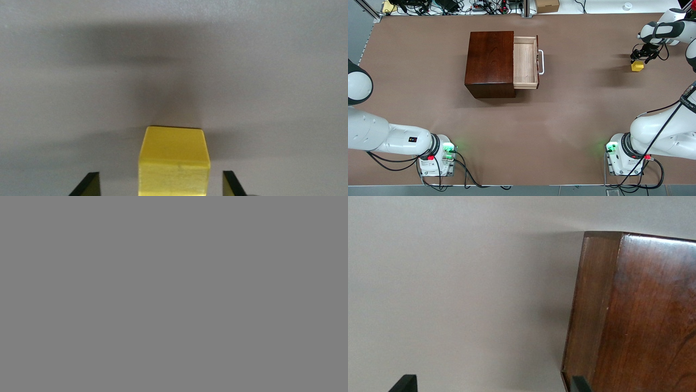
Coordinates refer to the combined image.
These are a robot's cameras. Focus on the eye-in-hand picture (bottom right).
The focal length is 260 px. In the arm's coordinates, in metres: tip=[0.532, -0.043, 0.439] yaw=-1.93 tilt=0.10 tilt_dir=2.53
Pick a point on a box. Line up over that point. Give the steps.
Box: at (649, 328)
Spot straight below the gripper: (510, 282)
Gap right in the picture ≈ 0.216 m
Gap up in the picture ≈ -0.044 m
Picture right, in the arm's axes = (cos(yaw), sin(yaw)) = (cos(-1.93), sin(-1.93)) = (-0.352, -0.936)
Picture up, in the arm's axes = (-sin(yaw), cos(yaw)) = (0.936, -0.352)
Move = gap right * picture right + gap up * picture up = 0.216 * (-0.352, -0.936) + (-0.044) * (0.936, -0.352) = (-0.117, -0.187) m
Target = tip + move = (0.532, -0.043) + (-0.117, -0.187) = (0.415, -0.230) m
Length of the move = sqrt((-0.117)^2 + (-0.187)^2) = 0.221 m
Already lined up (within 0.02 m)? 0.221 >= 0.02, so no
